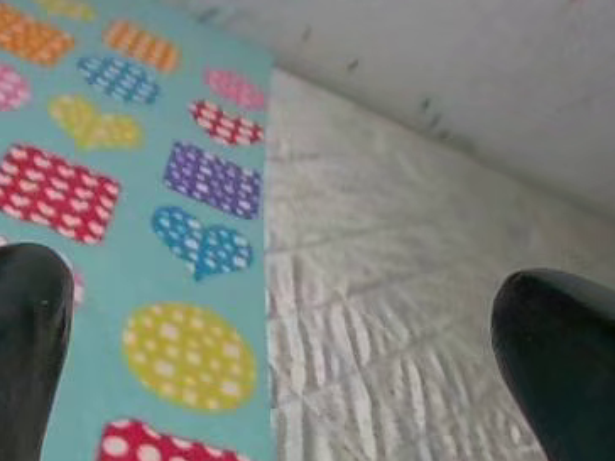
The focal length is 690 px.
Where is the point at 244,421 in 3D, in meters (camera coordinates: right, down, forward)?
(-0.055, 0.166, 0.593)

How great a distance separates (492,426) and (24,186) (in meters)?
0.56

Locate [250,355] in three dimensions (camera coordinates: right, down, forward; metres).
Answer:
(-0.056, 0.122, 0.667)

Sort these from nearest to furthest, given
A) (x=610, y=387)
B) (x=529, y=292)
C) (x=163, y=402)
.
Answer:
(x=610, y=387) → (x=529, y=292) → (x=163, y=402)

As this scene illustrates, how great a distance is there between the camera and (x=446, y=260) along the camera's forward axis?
1059 millimetres

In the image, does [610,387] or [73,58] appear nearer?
[610,387]

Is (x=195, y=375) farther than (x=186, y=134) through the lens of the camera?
No

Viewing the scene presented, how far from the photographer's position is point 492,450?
0.73 m

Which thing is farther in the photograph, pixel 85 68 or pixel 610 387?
pixel 85 68

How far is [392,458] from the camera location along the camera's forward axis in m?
0.65

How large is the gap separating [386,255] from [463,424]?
0.29 m

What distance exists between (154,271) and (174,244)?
6.0cm

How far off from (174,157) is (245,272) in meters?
0.22

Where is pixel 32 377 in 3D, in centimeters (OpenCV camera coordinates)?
(-3.3, 1.8, 8.1)

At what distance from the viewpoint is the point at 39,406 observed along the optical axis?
0.08 meters

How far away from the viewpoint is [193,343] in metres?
0.64

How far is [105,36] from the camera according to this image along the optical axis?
1088 millimetres

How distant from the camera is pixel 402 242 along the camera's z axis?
1037 millimetres

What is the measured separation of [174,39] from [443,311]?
2.222 feet

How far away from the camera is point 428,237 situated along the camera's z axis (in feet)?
3.60

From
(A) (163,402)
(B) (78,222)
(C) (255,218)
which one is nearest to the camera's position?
(A) (163,402)

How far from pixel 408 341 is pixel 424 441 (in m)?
0.15

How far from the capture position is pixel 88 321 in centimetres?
59.7
